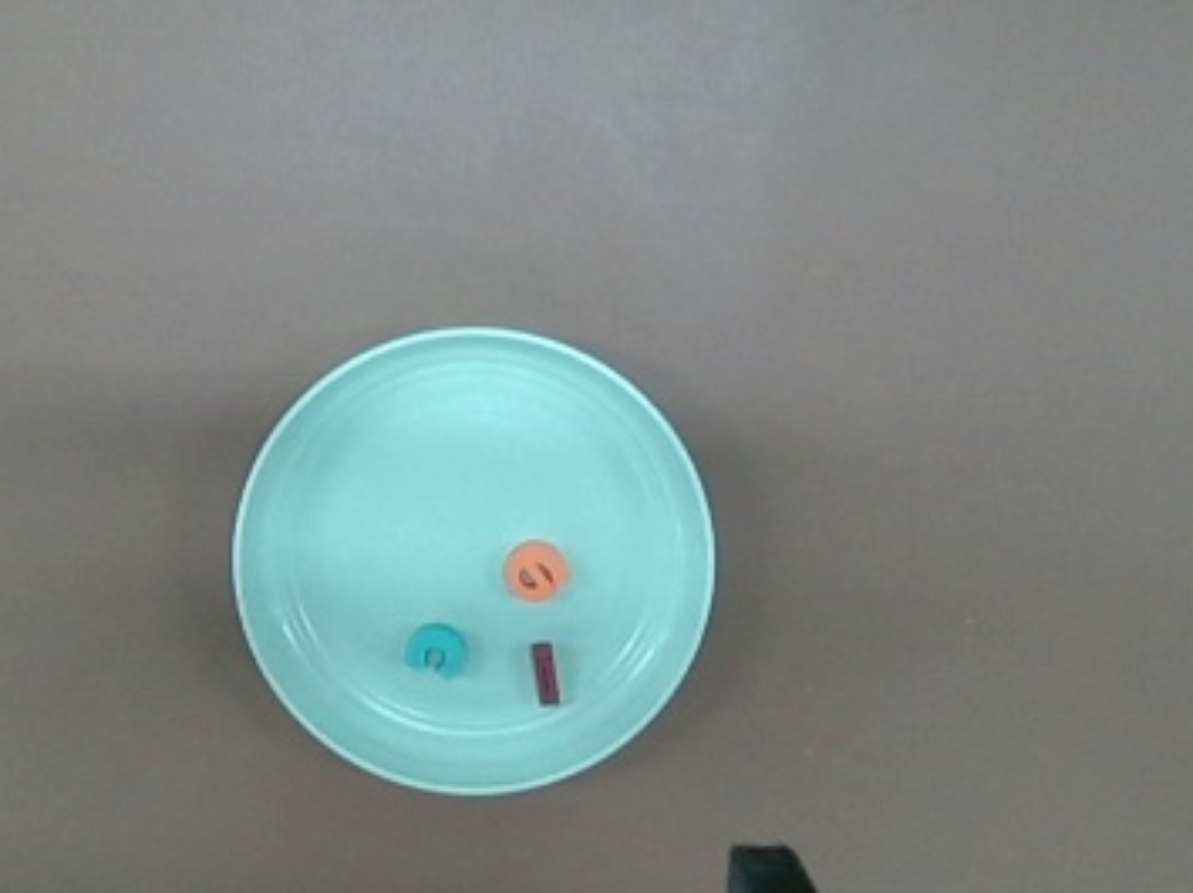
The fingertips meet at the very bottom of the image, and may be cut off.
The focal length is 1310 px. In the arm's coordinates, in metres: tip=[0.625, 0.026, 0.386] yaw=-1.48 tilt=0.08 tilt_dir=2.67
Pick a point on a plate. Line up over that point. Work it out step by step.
Plate: at (473, 534)
Going straight down, the gripper lands at: (443, 387)
Error right in the image ~ 0.011 m
Error up in the image ~ -0.062 m
Image right, in the arm's axes = (cos(yaw), sin(yaw)) = (cos(-1.48), sin(-1.48)) = (0.091, -0.996)
Image up, in the arm's axes = (-sin(yaw), cos(yaw)) = (0.996, 0.091)
Move = error right * image right + error up * image up = 0.011 * (0.091, -0.996) + (-0.062) * (0.996, 0.091) = (-0.061, -0.017) m
Goal = tip + move = (0.625, 0.026) + (-0.061, -0.017) = (0.564, 0.009) m
Distance to move = sqrt((-0.061)**2 + (-0.017)**2) = 0.063 m
Lined up before moving (within 0.02 m)? 0.063 >= 0.02, so no
